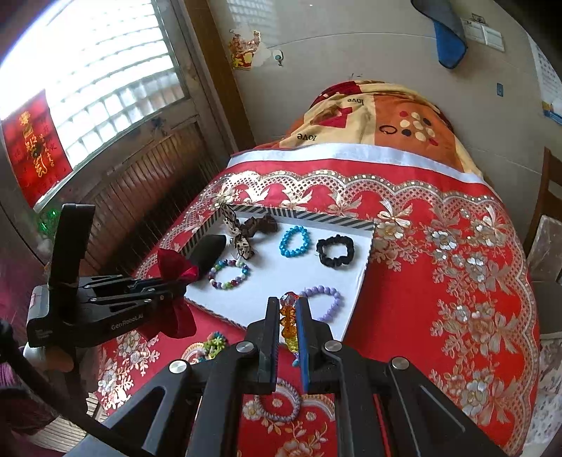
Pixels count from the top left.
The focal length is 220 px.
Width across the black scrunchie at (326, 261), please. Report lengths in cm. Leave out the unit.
5.7
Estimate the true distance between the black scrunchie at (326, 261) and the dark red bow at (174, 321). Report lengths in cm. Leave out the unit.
23.3
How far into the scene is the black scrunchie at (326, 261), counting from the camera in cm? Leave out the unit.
33.3
